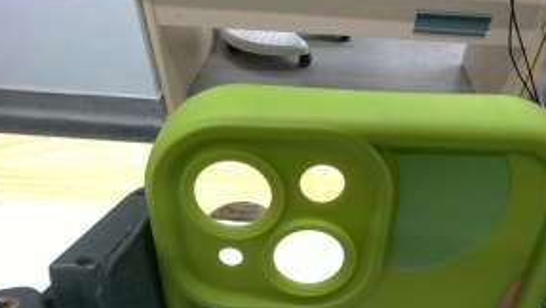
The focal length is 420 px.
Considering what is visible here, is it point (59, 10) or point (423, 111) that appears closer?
point (423, 111)

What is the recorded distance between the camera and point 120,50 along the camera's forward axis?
54.24 inches

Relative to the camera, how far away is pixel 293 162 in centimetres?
5.8

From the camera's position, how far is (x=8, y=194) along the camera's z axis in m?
0.30

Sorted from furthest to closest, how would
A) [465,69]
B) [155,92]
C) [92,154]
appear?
1. [465,69]
2. [155,92]
3. [92,154]

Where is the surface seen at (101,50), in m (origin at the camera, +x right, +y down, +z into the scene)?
(-0.538, -0.328, 1.387)

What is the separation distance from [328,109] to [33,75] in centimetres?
166.7

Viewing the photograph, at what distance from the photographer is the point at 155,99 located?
4.859 feet

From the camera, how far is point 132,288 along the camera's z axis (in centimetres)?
7.0

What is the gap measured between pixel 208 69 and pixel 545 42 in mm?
1250

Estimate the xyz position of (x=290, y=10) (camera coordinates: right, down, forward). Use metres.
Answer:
(0.054, -0.422, 1.239)

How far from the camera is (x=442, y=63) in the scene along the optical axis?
5.999ft

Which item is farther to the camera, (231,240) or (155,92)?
(155,92)

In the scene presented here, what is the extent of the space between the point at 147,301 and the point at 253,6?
1264 millimetres

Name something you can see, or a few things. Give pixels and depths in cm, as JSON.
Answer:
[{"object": "green phone case", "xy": [370, 261], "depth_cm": 6.4}]

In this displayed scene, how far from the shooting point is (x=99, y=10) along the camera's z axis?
1303mm

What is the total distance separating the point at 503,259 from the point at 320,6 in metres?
1.24

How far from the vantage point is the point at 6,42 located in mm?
1426
